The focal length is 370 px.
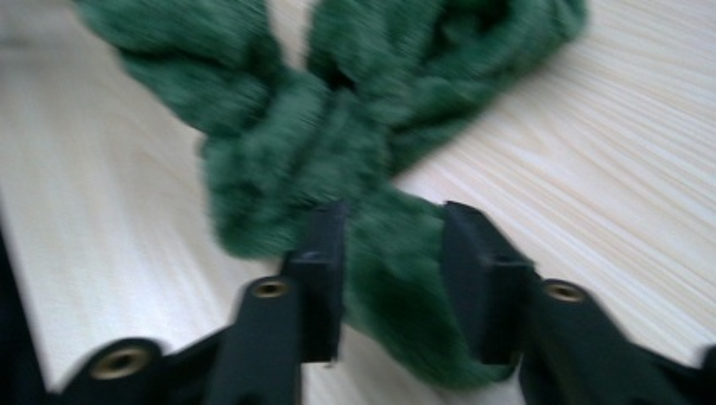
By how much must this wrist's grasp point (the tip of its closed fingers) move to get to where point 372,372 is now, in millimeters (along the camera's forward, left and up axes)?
(27, 3, -58)

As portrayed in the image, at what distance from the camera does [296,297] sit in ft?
0.215

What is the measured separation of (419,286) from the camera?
0.109m

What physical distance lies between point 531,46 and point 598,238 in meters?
0.100

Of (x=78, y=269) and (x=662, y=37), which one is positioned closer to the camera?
(x=78, y=269)

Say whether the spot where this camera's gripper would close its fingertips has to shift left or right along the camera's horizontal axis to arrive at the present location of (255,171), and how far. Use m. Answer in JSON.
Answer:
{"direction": "left", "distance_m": 0.050}

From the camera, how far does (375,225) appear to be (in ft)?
0.458

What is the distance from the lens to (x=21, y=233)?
182 mm

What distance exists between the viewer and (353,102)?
184mm

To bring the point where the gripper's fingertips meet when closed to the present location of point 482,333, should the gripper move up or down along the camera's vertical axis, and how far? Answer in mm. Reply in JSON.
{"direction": "down", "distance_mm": 20}

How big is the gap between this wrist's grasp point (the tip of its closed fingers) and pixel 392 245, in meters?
0.015

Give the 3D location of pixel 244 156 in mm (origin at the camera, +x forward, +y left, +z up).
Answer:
(150, 46, 19)

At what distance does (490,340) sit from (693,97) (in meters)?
0.230

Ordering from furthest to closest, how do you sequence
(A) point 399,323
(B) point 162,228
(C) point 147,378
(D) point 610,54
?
(D) point 610,54, (B) point 162,228, (A) point 399,323, (C) point 147,378

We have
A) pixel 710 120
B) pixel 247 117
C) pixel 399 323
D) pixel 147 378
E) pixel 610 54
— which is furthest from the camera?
pixel 610 54

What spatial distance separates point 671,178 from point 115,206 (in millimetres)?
280

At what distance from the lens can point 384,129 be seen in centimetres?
18.0

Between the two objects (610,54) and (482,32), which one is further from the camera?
(610,54)

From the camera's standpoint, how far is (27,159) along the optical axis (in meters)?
0.211

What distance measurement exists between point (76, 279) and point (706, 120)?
0.329 meters

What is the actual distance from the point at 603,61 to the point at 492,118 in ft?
0.303

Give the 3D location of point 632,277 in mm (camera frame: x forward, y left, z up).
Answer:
(154, -116, -32)

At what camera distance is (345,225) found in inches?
3.58

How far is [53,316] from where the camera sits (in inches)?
6.18

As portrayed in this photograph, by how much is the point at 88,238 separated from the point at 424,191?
0.166 m

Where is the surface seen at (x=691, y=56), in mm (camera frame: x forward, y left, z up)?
(229, -209, 91)

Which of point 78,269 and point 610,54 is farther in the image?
point 610,54
